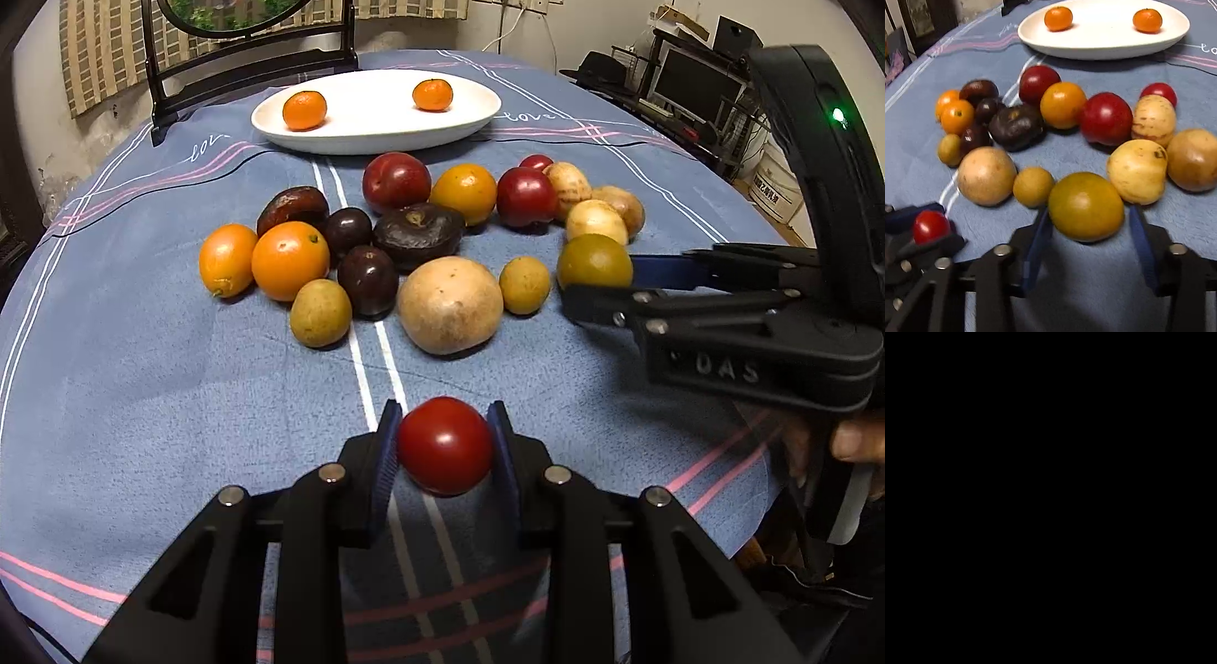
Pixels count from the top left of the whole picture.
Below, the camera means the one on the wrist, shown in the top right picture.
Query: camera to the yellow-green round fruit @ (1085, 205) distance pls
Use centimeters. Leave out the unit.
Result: 10.0
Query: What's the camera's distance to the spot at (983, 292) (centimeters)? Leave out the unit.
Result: 5.9
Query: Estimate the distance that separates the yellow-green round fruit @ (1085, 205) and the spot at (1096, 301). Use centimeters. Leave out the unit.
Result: 5.6
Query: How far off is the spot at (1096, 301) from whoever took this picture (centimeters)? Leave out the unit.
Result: 9.7
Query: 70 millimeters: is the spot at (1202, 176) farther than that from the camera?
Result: yes
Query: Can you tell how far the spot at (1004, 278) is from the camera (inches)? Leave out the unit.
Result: 2.7
